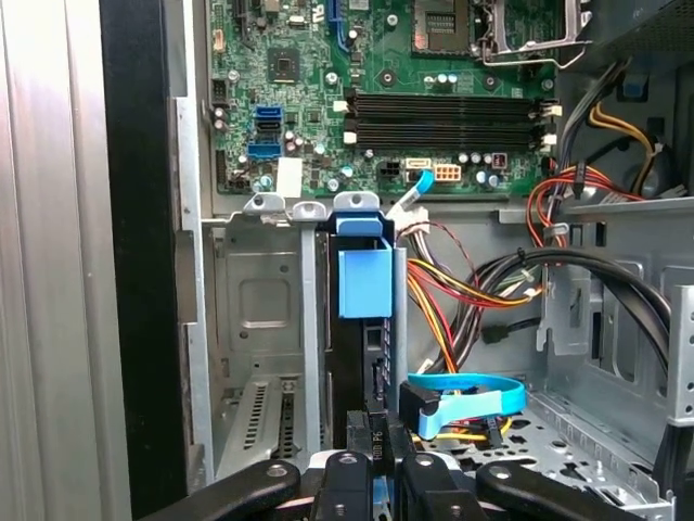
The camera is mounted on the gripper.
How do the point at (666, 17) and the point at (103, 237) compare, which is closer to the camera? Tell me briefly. Pretty sure it's the point at (666, 17).
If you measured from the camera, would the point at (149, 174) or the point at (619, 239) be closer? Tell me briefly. the point at (149, 174)
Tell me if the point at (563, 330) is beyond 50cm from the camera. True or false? false
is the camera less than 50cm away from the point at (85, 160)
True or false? true
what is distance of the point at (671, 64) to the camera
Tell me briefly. Depth: 31.2cm.
